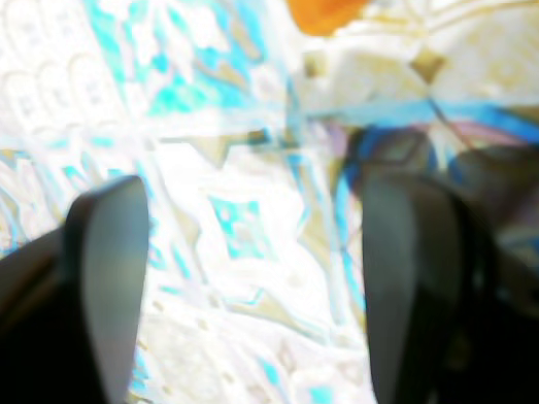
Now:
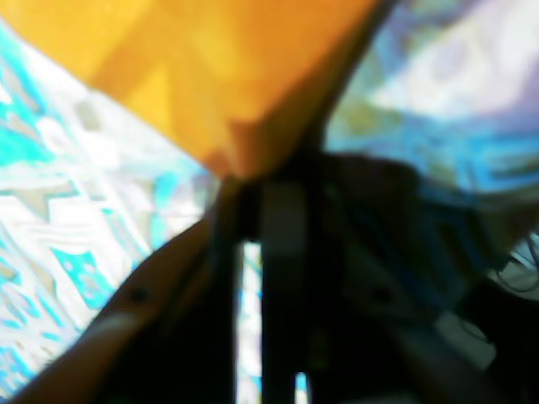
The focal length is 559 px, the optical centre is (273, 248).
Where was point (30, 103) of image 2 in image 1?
[250, 51]
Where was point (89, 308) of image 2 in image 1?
[230, 258]
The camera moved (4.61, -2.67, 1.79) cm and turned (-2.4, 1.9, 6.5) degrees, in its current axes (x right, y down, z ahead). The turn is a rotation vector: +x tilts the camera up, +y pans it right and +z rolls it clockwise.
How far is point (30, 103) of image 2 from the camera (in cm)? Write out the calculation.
Match in image 1: (250, 51)
Lens distortion: small
Corrected for the turn = (250, 51) rotated by (2.4, -1.9, -6.5) degrees = (207, 29)
Disparity in x = 207 - 30 = 177 px
Pixels from centre = 207 - 273 = -66 px
Depth = (focal length * move right - pixels from centre * move ahead) / disparity = (559 * 4.61 - (-66) * 1.79) / 177 = (2576.99 - (-118.14)) / 177 = 2695.13 / 177 = 15.2 cm
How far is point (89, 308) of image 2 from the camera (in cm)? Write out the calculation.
Match in image 1: (230, 258)
Lens distortion: small
Corrected for the turn = (230, 258) rotated by (2.4, -1.9, -6.5) degrees = (211, 240)
Disparity in x = 211 - 89 = 122 px
Pixels from centre = 211 - 273 = -62 px
Depth = (focal length * move right - pixels from centre * move ahead) / disparity = (559 * 4.61 - (-62) * 1.79) / 122 = (2576.99 - (-110.98)) / 122 = 2687.97 / 122 = 22.0 cm
